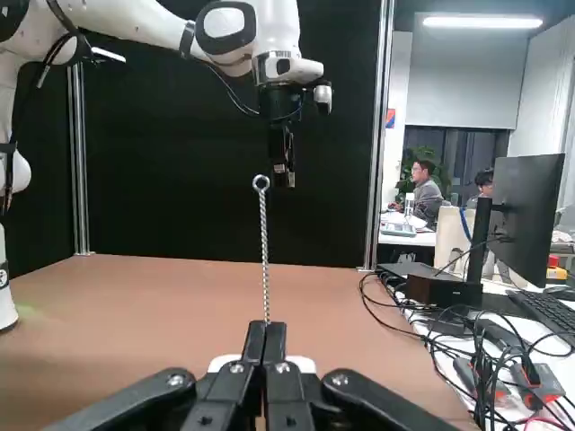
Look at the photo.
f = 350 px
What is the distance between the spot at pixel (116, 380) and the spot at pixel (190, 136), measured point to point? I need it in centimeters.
92.6 cm
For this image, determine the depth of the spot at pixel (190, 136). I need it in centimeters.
131.4 cm
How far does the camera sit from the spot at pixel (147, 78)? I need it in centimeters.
128.9 cm
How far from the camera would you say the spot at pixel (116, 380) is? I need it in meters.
0.607 m
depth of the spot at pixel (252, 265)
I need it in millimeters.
1357 mm
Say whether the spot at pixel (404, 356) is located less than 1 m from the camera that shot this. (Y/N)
Y
